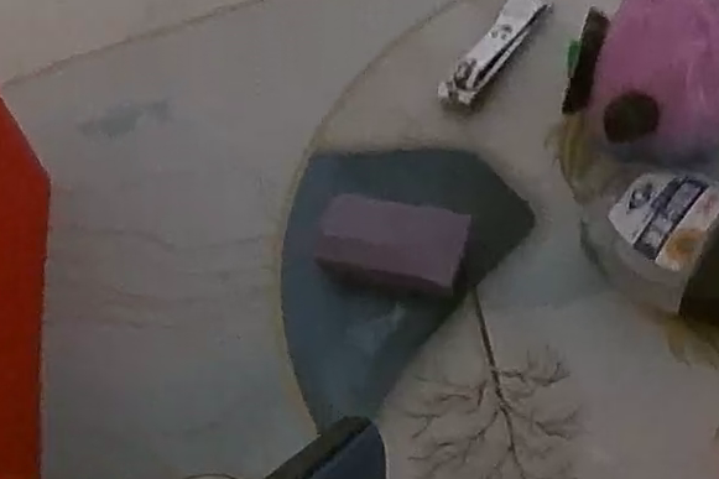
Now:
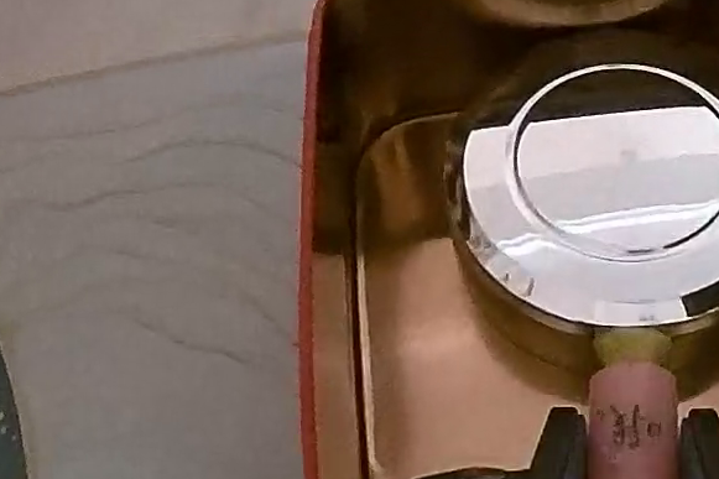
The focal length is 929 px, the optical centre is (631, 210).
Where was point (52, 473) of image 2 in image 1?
out of view
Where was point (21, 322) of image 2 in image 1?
out of view
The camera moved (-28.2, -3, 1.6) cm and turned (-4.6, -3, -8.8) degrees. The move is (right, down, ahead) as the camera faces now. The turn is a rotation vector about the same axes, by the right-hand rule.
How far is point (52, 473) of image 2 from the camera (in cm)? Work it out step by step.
Same point in image 1: out of view, so can't triangulate
Estimated depth ≈ 17.5 cm
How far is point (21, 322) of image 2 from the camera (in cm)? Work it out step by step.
Same point in image 1: out of view, so can't triangulate
Estimated depth ≈ 19.5 cm
